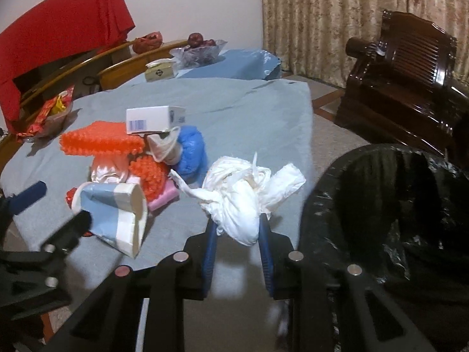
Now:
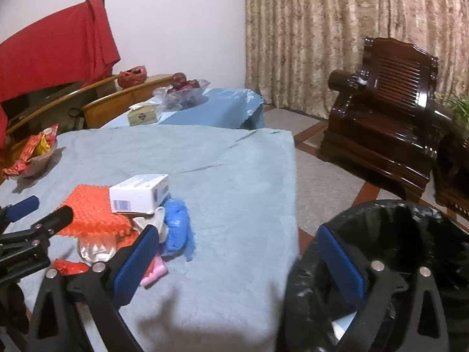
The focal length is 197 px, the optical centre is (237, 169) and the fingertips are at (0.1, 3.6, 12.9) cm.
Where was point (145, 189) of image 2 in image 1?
[161, 107]
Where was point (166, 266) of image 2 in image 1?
[178, 192]
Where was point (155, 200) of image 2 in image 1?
[171, 120]
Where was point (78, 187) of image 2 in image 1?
[95, 122]
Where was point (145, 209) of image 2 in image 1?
[161, 127]
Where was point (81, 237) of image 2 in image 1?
[93, 161]
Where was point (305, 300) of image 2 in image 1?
[323, 219]
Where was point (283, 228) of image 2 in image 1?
[299, 154]
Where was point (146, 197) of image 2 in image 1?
[163, 114]
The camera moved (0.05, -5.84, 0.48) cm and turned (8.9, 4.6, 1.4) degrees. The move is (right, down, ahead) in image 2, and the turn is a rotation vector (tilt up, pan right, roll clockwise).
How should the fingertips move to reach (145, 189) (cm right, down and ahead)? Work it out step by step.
Match in image 1: (161, 107)
Lens distortion: too large to triangulate
Depth by eye ≈ 20.0 cm
Right of the camera ≈ -10.2 cm
Down from the camera ≈ 2.2 cm
Offset = (right, down, depth) - fingertips = (-10.2, 2.2, 20.0) - (0.1, 3.6, 12.9) = (-10.3, -1.4, 7.1) cm
Between the fingers? no
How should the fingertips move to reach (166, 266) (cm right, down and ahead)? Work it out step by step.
Match in image 1: (178, 192)
Lens distortion: too large to triangulate
Depth by eye ≈ 22.1 cm
Right of the camera ≈ -9.2 cm
Down from the camera ≈ 12.7 cm
Offset = (right, down, depth) - fingertips = (-9.2, 12.7, 22.1) - (0.1, 3.6, 12.9) = (-9.3, 9.1, 9.2) cm
Between the fingers? no
